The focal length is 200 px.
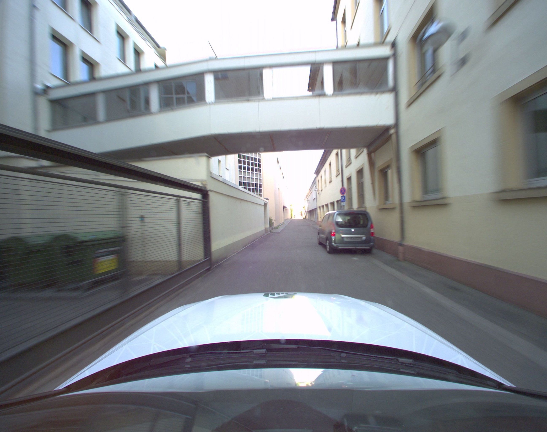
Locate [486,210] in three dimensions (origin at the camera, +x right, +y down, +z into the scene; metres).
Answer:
(3.84, -0.08, 3.76)

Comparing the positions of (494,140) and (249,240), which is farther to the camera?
(249,240)

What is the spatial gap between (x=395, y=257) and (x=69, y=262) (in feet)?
30.6

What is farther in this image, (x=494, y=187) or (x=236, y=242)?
(x=236, y=242)

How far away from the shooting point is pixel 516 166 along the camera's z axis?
3.36 m

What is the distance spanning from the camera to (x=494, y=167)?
3529 mm

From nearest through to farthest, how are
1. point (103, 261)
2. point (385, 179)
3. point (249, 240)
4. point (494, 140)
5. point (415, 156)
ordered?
point (494, 140), point (103, 261), point (415, 156), point (385, 179), point (249, 240)

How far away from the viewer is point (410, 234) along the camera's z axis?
6340 millimetres

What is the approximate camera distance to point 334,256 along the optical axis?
25.3 ft

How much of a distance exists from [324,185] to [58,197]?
22200mm

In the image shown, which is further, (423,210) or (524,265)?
(423,210)

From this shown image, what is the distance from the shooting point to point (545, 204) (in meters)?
2.86

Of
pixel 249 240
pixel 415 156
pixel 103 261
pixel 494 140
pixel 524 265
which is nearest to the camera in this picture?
pixel 524 265

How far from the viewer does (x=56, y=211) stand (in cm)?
673

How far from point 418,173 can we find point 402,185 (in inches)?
30.1

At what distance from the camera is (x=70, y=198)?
21.7ft

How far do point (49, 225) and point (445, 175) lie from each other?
38.5 feet

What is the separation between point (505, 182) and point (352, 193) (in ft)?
30.6

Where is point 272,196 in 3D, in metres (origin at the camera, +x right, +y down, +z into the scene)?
(-0.63, -2.21, 24.69)

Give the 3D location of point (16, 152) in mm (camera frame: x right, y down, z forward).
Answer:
(-2529, -595, 1986)

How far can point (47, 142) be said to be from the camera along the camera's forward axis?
220 centimetres

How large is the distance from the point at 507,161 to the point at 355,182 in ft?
28.1

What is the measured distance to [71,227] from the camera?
6645mm
